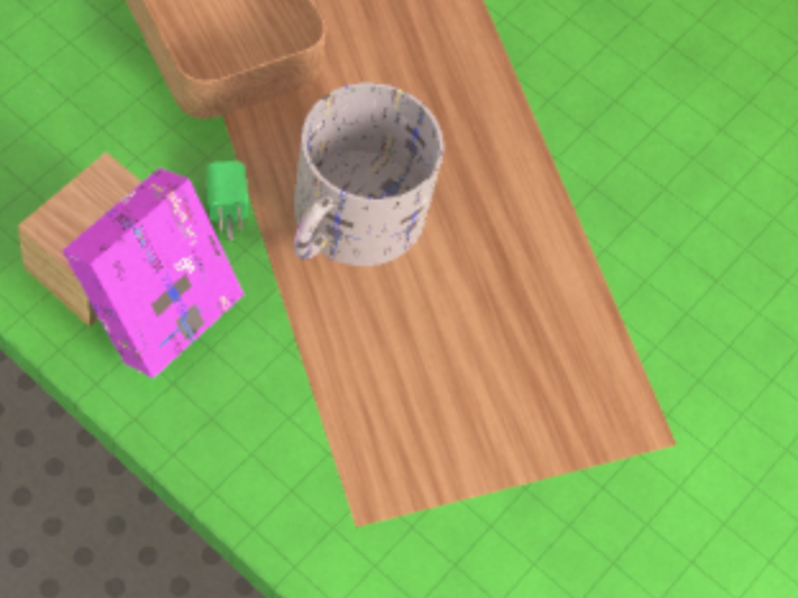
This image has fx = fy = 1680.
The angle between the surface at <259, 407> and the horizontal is 0°.
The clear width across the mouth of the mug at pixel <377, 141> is 9 cm.
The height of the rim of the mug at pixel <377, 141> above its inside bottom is 8 cm.
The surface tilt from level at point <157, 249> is 58°.
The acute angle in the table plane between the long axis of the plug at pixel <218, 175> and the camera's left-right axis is 83°.
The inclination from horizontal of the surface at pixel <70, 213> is 0°.
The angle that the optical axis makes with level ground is 61°.
